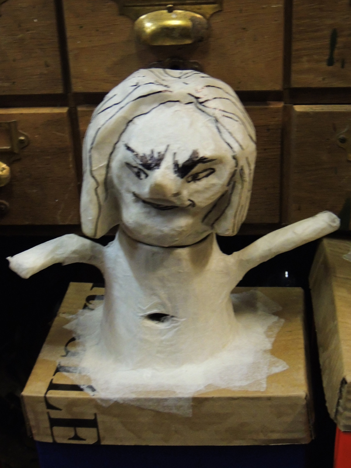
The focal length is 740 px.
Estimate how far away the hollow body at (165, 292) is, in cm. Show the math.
Opposite edges: (104, 277), (241, 278)
Real size ≈ 9.4 cm
Size in pixels = √((241 - 104)² + (278 - 277)²) = 137 px
Depth = focal length × real size / size in pixels = 740 × 9.4 / 137 = 50.8 cm
